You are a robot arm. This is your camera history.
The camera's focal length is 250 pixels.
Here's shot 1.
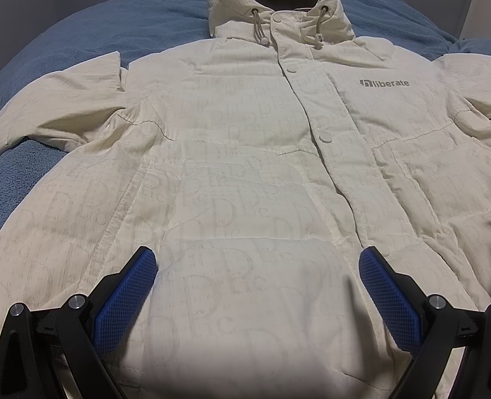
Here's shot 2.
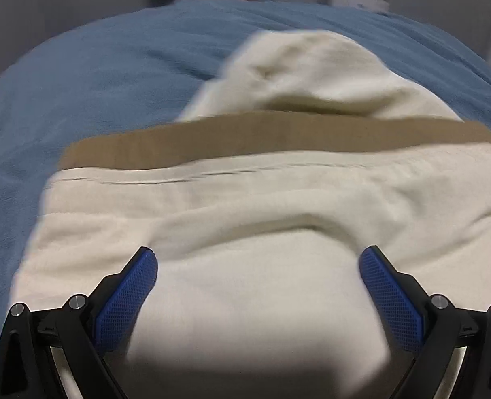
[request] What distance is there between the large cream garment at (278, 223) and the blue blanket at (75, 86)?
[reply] 39.9 cm
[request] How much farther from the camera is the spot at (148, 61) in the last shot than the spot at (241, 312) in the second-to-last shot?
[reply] 22.6 cm
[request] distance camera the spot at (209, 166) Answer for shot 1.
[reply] 21.0 cm
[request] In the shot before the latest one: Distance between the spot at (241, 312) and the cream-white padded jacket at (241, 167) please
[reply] 13.4 cm
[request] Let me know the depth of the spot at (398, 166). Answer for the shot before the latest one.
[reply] 21.8 cm
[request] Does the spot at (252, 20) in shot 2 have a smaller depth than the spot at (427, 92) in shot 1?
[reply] nope
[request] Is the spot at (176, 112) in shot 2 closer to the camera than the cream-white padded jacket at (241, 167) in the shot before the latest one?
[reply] nope
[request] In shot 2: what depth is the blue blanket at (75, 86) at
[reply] 30.3 cm
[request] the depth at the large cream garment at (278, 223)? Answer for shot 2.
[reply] 10.7 cm
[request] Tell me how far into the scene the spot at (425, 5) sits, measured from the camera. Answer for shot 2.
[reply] 89.1 cm
